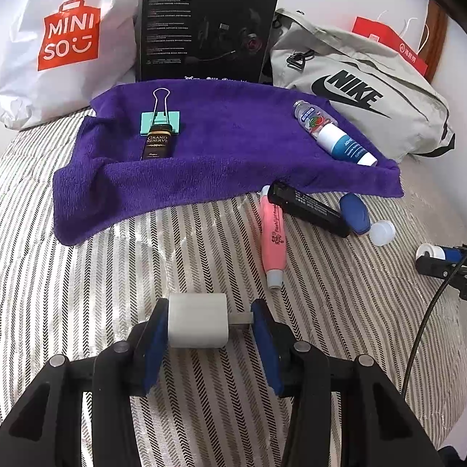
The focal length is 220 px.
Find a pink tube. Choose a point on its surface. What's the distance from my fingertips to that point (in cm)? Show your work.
Where the fingertips would meet: at (210, 305), depth: about 13.1 cm
Pink tube: at (272, 239), depth: about 14.6 cm
Ahead = object depth - fingertip depth = 14.6 - 13.1 = 1.5 cm
Right of the fingertips: about 4.2 cm
Down from the fingertips: about -4.0 cm
Straight-line distance = sqrt(ahead^2 + right^2 + down^2) = sqrt(1.5^2 + 4.2^2 + (-4.0)^2) = 6.0 cm
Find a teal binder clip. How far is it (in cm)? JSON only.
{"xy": [161, 121], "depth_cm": 20.4}
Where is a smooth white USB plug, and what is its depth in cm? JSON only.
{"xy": [197, 320], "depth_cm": 9.9}
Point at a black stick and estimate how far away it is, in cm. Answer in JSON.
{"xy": [308, 209], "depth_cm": 15.8}
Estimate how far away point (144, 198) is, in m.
0.154
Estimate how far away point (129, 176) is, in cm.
13.6
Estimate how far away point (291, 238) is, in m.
0.162
